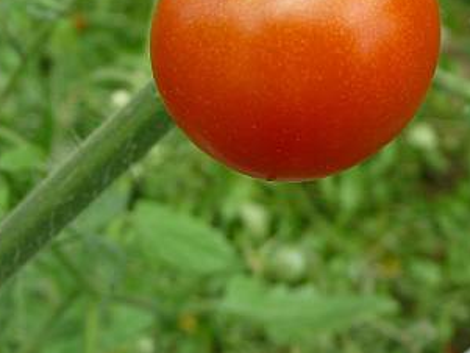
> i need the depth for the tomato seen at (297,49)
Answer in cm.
Around 15.6 cm.
